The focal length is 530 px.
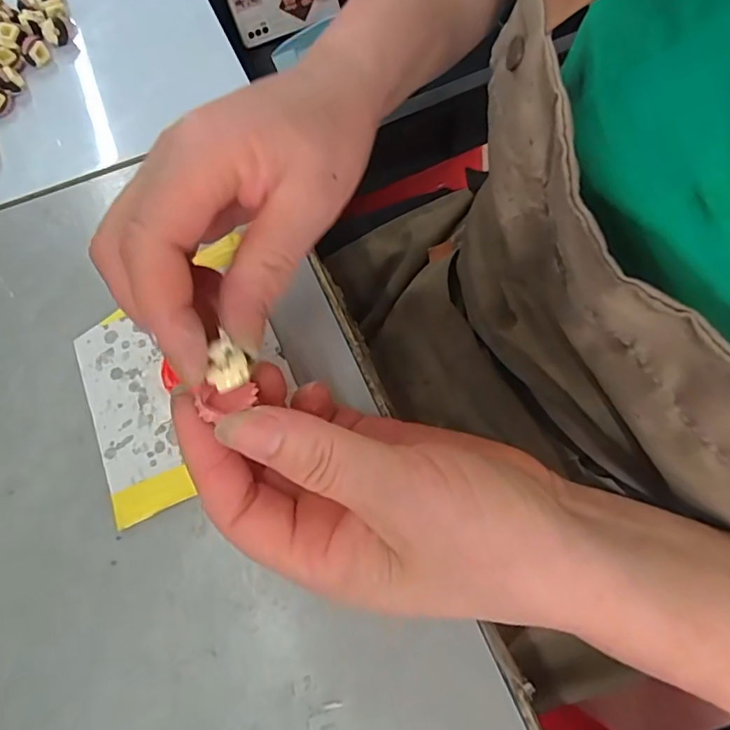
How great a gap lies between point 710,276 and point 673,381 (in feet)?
0.133

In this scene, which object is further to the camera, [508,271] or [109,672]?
[508,271]

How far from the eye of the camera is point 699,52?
17.3 centimetres

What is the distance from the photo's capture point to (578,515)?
0.631 ft

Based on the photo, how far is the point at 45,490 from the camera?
0.754ft

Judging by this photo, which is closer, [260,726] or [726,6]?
[726,6]

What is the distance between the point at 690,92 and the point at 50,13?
14.58 inches

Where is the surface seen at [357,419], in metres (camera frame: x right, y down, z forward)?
(-0.004, 0.021, 0.227)

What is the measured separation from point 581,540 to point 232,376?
0.402ft

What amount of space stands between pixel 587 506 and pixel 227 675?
0.144m

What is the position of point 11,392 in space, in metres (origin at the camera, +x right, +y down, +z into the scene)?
(-0.166, 0.011, 0.242)

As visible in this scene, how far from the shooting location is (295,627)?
0.219 meters

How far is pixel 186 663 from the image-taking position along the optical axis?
21.2 cm

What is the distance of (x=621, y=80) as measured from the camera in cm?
19.4

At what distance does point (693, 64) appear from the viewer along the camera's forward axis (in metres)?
0.176

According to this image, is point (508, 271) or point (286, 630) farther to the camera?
point (508, 271)

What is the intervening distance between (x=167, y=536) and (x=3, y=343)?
0.412ft

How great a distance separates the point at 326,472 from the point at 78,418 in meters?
0.136

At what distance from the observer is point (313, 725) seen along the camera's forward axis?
8.22 inches

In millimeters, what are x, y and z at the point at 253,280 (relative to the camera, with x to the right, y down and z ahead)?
(-37, -29, 169)

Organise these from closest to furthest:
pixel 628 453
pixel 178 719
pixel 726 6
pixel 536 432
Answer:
pixel 726 6 → pixel 178 719 → pixel 628 453 → pixel 536 432

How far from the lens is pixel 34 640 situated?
0.213 m

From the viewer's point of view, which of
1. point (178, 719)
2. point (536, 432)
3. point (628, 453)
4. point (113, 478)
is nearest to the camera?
point (178, 719)
